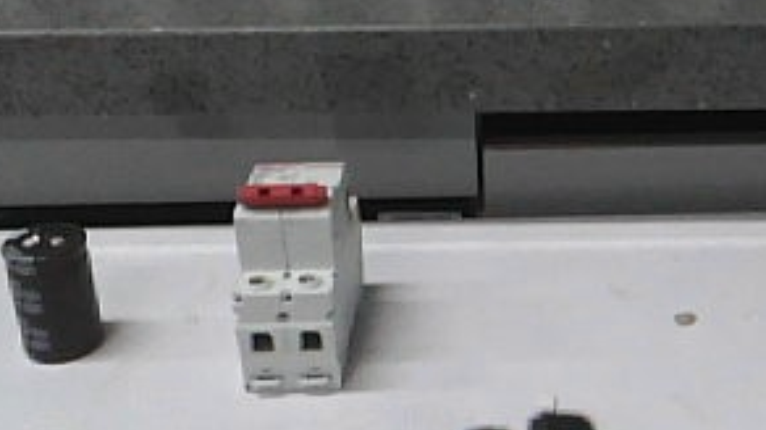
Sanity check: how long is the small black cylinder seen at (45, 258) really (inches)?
2 inches
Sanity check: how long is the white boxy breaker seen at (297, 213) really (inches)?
3 inches
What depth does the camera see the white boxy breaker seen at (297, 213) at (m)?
0.46 meters
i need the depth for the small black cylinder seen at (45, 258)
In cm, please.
48 centimeters
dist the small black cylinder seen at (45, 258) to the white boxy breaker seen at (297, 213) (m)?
0.10 meters
